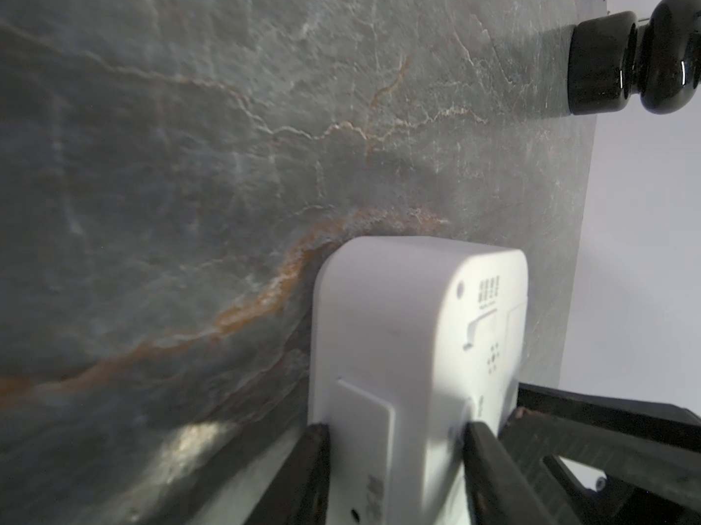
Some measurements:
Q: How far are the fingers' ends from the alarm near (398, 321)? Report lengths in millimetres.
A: 39
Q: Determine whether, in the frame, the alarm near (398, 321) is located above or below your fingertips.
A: above
